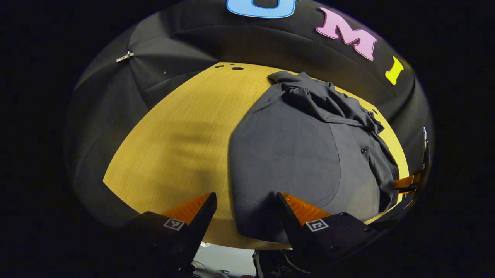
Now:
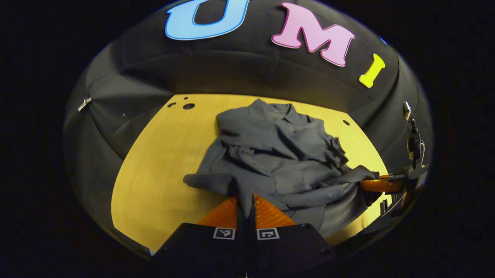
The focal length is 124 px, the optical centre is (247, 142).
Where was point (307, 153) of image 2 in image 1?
[354, 110]
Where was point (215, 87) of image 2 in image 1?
[263, 58]
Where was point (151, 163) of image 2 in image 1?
[200, 98]
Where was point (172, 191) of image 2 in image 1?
[225, 119]
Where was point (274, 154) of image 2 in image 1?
[325, 107]
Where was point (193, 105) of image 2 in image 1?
[241, 68]
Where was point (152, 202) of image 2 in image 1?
[192, 129]
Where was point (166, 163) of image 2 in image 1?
[219, 98]
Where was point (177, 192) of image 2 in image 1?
[231, 120]
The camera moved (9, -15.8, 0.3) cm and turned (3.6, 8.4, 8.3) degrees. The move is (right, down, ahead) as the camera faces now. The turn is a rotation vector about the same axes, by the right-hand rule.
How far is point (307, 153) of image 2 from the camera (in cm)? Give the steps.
In image 1: (354, 110)
Lens distortion: too large to triangulate
Estimated depth ~ 29.4 cm
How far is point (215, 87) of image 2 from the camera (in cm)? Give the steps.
In image 1: (263, 58)
Lens distortion: too large to triangulate
Estimated depth ~ 50.9 cm
